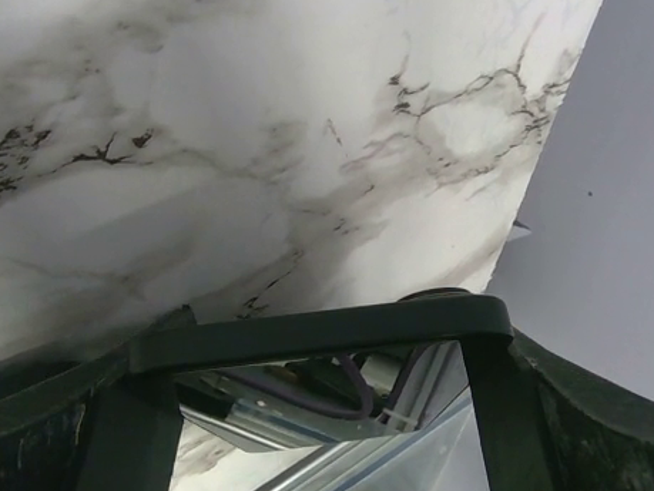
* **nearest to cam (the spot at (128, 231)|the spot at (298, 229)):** the spot at (128, 231)
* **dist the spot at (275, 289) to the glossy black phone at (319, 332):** 5.9 centimetres
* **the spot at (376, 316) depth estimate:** 11.4 centimetres
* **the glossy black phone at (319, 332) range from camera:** 11.3 centimetres
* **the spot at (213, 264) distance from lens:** 14.6 centimetres
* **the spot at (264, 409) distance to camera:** 16.0 centimetres
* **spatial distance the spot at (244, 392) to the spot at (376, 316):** 5.3 centimetres
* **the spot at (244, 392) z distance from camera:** 14.8 centimetres
